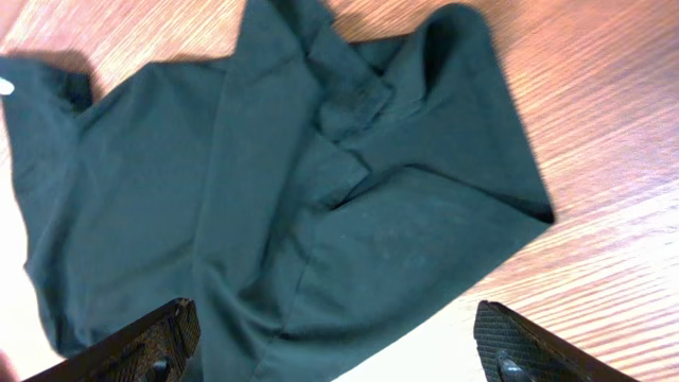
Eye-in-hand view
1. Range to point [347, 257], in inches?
11.9 in
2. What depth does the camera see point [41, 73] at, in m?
0.385 m
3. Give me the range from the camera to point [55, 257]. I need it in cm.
43.8 cm
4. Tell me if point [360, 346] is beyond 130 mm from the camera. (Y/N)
Y
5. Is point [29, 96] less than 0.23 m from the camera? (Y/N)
N
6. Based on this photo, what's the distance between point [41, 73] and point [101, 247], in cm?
20.8 cm
